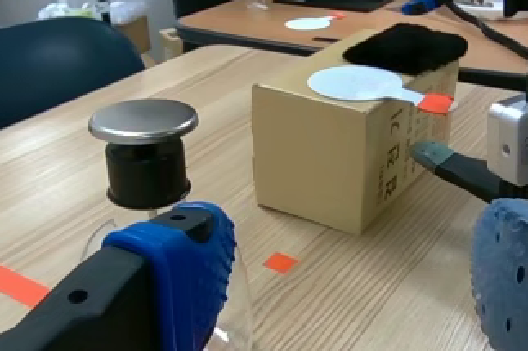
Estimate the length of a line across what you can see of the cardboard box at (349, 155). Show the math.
True span ≈ 13.4 cm
Edge pixels: (278, 76), (392, 202)
Span in pixels = √((392 - 278)² + (202 - 76)²) = 170 px
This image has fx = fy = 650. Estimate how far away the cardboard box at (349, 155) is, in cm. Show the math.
Distance = focal length × true span / span in pixels = 650 × 13.4 / 170 = 51.2 cm
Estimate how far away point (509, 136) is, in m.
0.357
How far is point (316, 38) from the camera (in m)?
0.933
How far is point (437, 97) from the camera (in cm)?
45.0
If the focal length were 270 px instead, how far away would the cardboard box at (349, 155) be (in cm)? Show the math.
Distance = focal length × true span / span in pixels = 270 × 13.4 / 170 = 21.3 cm
